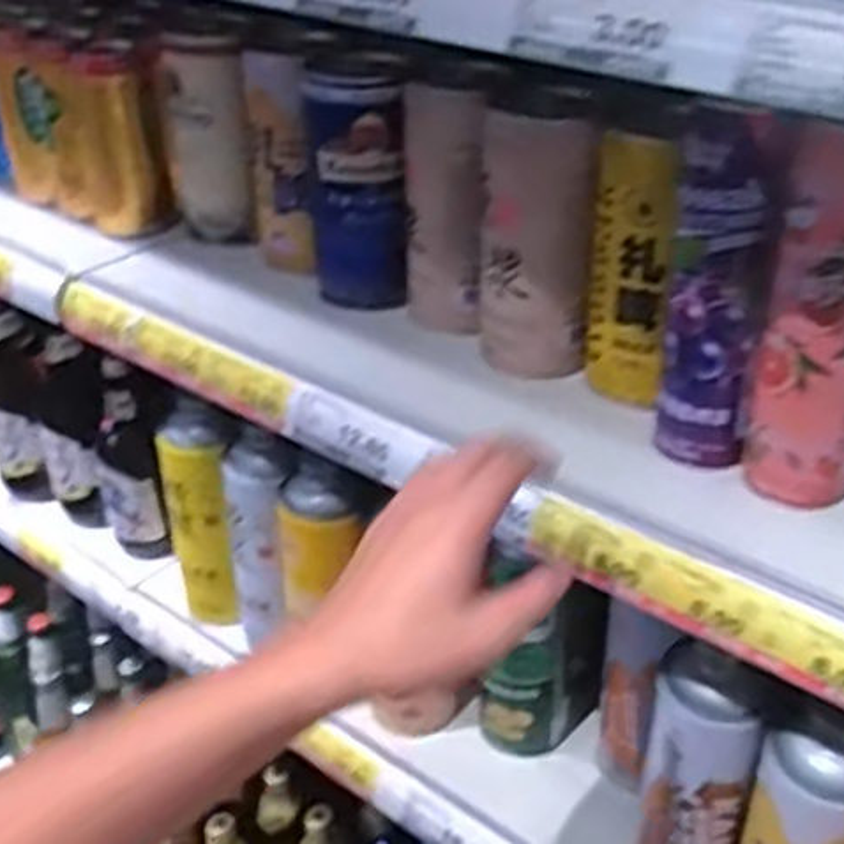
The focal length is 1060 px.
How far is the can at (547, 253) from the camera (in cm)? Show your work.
Opposite edges: (543, 91), (534, 379)
Real size ≈ 21.1 cm
Size in pixels = √((543 - 534)² + (379 - 91)²) = 288 px
Distance = focal length · real size / size in pixels = 1060 · 21.1 / 288 = 77.7 cm
